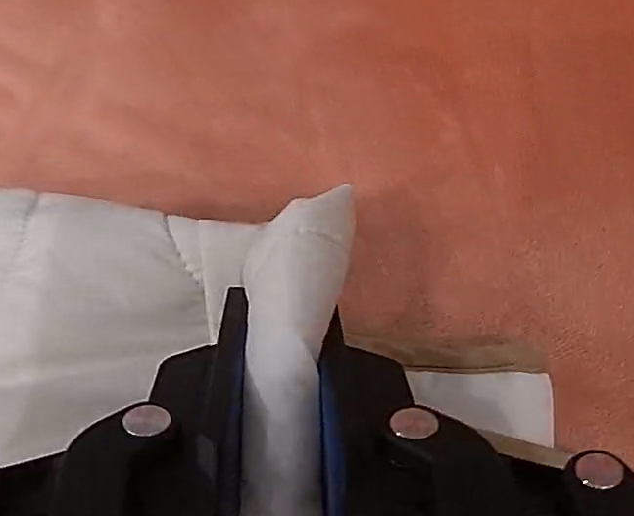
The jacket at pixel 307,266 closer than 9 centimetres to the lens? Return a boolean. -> false
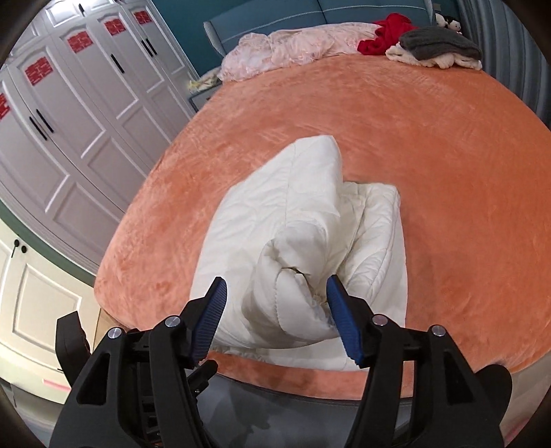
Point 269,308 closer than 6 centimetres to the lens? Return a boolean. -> false
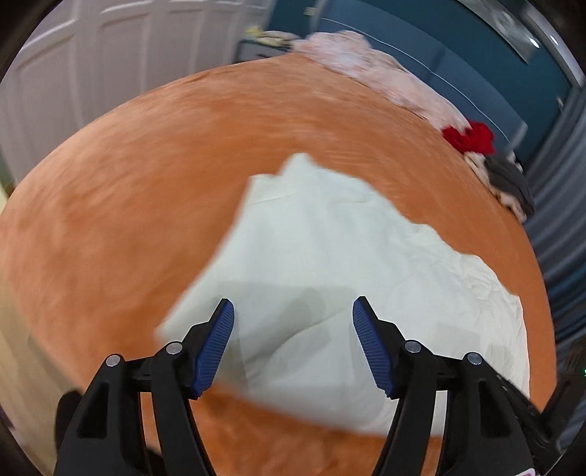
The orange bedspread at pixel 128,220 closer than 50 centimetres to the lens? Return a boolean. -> true
